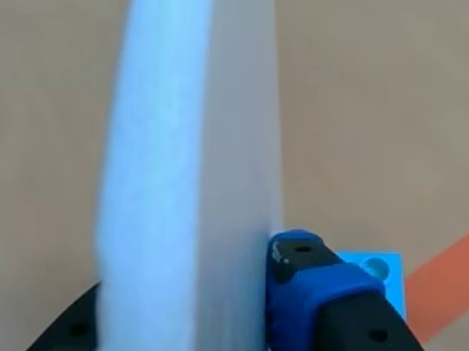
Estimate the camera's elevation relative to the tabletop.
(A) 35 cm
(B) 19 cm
(B)
